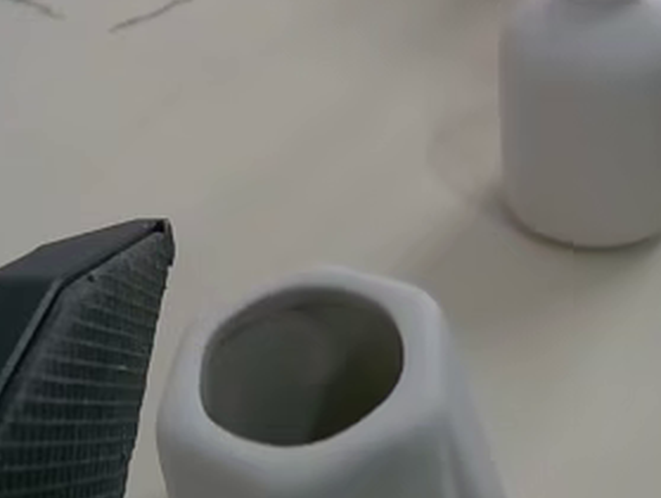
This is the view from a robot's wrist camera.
From the camera, how far is the spot at <122, 36>?
Options: 48.5 cm | 91.9 cm
Answer: 48.5 cm
From the camera, how far is the spot at <396, 29>?
Options: 45.2 cm | 63.9 cm
Answer: 45.2 cm
From the camera, how far is the spot at <375, 480>?
Options: 8.8 cm | 13.0 cm
Answer: 13.0 cm
From the camera, how far is the spot at <536, 198>?
Options: 8.8 cm | 30.9 cm | 4.7 cm | 16.5 cm
Answer: 30.9 cm
From the camera, how far is the spot at <354, 27>?
Options: 26.6 cm | 46.0 cm | 15.4 cm | 8.9 cm
Answer: 46.0 cm
From the camera, how far is the spot at <1, 489>?
Options: 6.7 cm | 2.4 cm | 4.0 cm
Answer: 6.7 cm
Is the spot at <254, 473> at less than 6 cm from the camera?
Options: Yes | No
Answer: No
